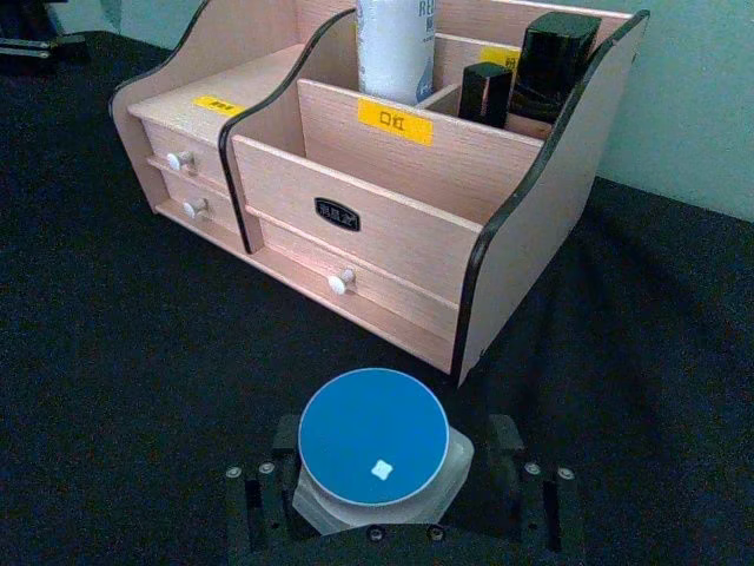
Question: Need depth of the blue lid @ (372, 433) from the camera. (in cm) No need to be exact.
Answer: 16 cm, roughly.

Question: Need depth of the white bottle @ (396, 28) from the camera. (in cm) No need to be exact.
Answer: 24 cm, roughly.

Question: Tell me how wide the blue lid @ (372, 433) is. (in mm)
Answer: About 53 mm.

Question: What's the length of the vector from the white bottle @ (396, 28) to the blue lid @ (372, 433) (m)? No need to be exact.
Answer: That's roughly 0.20 m.

